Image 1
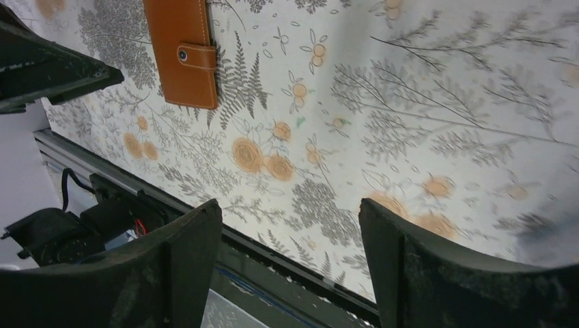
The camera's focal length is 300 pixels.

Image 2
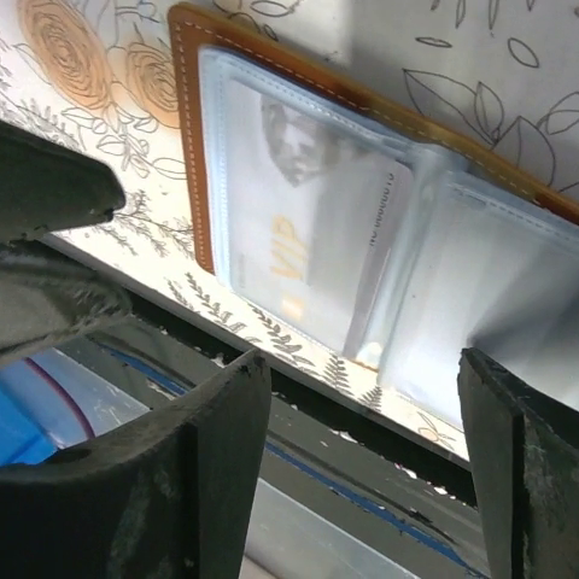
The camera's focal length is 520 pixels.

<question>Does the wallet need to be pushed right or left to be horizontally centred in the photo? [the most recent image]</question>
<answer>Left.</answer>
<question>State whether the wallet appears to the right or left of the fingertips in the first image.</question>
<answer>Left.</answer>
